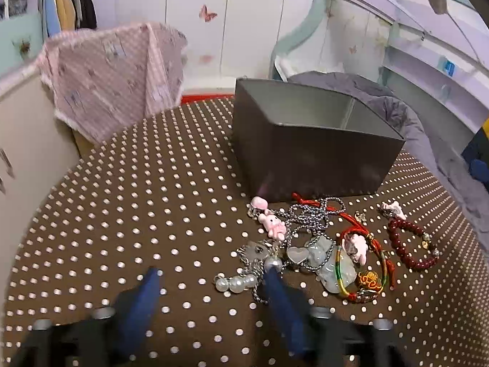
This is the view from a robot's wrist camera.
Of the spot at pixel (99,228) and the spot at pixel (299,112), the spot at pixel (299,112) is higher.
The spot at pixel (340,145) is 0.055 m above the table.
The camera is 0.121 m above the table.
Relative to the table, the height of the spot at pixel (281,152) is 0.047 m.
